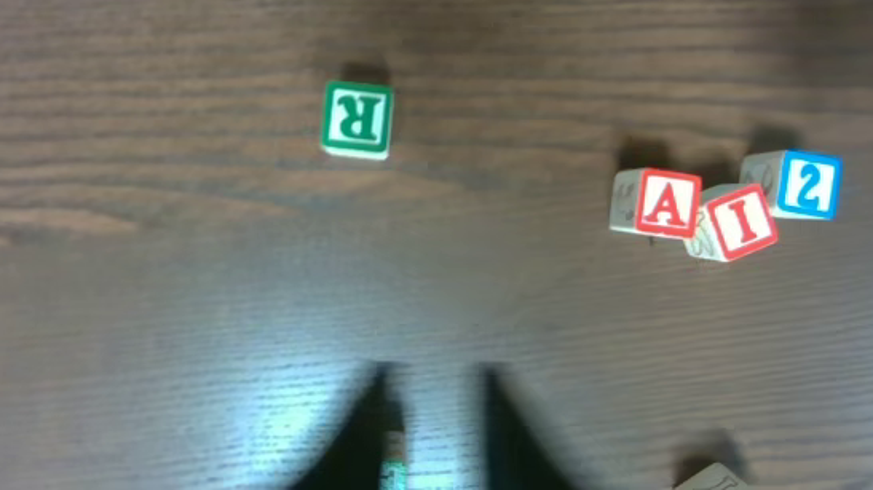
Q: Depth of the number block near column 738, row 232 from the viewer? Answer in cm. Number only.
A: 24.2
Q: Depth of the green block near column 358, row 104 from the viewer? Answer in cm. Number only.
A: 22.9
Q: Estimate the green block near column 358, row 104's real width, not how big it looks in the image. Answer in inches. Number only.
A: 1.1
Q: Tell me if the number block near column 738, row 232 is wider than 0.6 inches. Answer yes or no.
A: yes
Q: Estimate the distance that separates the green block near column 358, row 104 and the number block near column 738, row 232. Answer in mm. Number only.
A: 186
